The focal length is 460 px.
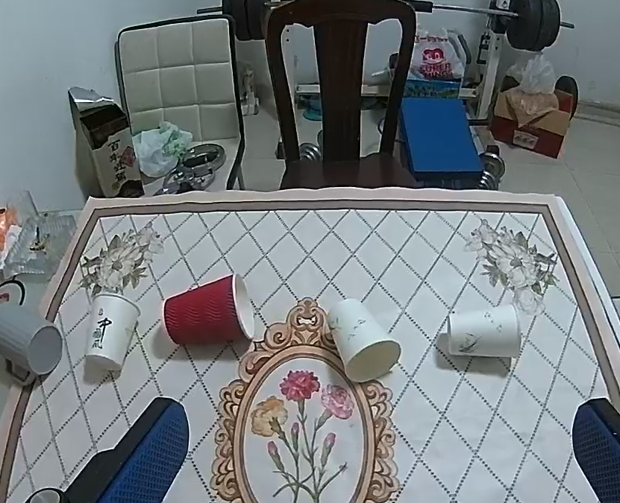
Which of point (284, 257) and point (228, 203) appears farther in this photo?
point (228, 203)

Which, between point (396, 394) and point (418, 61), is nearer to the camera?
point (396, 394)

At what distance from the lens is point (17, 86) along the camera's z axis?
2.887 ft

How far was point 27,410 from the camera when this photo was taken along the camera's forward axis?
54.5 centimetres

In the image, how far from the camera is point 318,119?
7.794 feet

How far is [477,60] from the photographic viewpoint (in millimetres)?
2176

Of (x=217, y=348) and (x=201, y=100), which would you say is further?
(x=201, y=100)

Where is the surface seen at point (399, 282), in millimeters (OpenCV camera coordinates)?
(131, 46, 664)

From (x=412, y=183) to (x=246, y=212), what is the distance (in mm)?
728

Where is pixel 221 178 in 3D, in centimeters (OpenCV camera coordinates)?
(-27.1, -21.9, 136.3)

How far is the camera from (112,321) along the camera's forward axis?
0.575m

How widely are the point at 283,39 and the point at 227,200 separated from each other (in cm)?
66.1

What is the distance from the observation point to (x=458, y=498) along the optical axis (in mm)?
443

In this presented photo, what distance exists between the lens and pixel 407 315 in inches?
24.52

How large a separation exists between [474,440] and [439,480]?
0.068 meters

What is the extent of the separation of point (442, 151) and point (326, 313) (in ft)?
4.308

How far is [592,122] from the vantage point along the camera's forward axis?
93.35 inches

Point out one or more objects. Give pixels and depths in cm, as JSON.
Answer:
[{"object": "white cup", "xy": [362, 338], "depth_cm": 52.5}]
